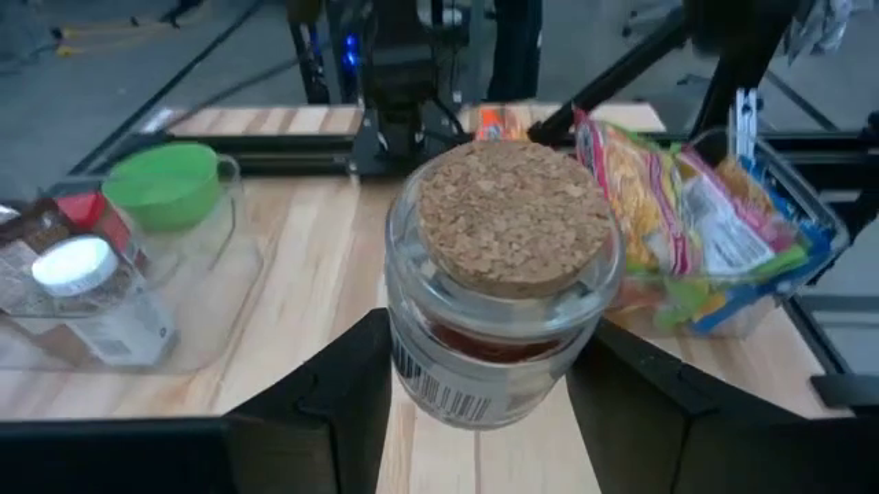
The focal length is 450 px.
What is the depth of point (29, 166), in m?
2.14
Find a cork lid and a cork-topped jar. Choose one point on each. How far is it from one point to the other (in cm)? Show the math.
Cork lid: at (514, 210), depth ≈ 6.5 cm
Cork-topped jar: at (504, 249), depth ≈ 6.1 cm
Difference across the image ≈ 0.6 cm
Depth difference = 6.5 − 6.1 = 0.4 cm
Distance = √(difference across the image² + depth difference²) = √(0.6² + 0.4²) = 0.7 cm
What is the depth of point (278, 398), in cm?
6.2
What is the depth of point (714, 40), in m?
0.43
